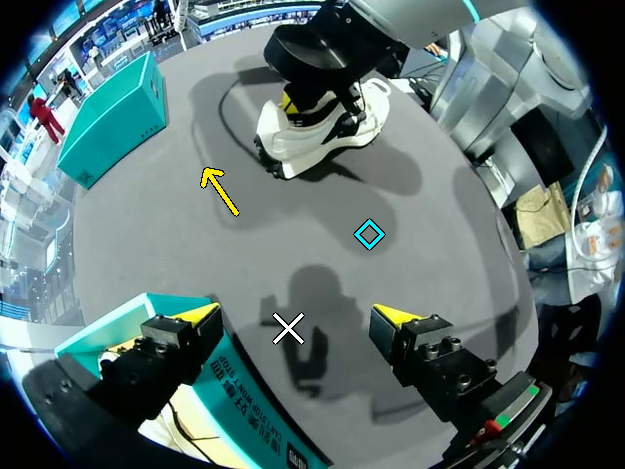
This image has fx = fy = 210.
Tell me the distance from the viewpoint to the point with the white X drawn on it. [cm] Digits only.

25.9

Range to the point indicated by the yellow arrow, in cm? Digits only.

32.5

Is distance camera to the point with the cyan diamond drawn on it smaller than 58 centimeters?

yes

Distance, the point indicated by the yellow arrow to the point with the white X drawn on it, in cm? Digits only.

29.3

